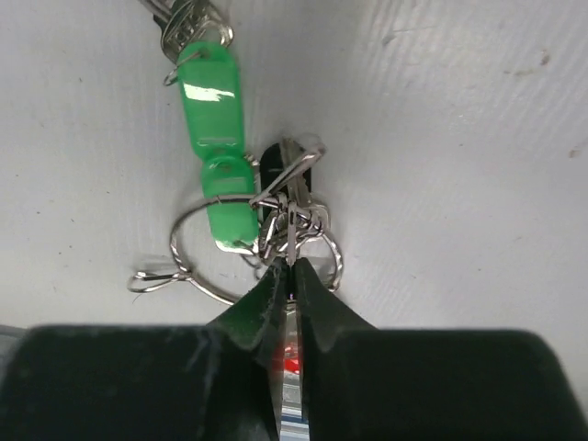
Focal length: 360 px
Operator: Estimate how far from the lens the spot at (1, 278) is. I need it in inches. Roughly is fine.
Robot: 8
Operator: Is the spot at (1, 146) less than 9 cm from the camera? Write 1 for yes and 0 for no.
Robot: 0
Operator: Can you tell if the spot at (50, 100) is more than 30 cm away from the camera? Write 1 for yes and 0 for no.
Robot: 0
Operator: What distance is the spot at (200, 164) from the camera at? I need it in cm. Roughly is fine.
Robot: 16
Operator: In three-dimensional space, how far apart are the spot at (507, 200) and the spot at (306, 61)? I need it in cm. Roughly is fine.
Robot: 11
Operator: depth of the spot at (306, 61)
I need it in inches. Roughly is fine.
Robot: 5
